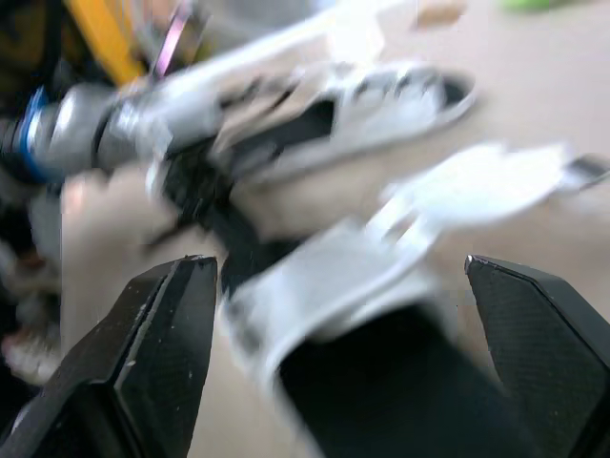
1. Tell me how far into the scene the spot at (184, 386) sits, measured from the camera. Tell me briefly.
Around 71 mm.
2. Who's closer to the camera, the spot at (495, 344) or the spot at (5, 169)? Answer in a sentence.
The spot at (495, 344) is closest.
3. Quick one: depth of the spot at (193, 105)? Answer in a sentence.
Its depth is about 224 mm.
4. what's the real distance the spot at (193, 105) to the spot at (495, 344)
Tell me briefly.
Estimated: 205 mm.
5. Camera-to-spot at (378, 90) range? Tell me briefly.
Roughly 325 mm from the viewpoint.
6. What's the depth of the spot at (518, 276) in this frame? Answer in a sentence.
I'd estimate 80 mm.
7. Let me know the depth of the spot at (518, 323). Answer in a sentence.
The depth is 80 mm.
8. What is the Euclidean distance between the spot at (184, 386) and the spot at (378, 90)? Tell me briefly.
roughly 310 mm
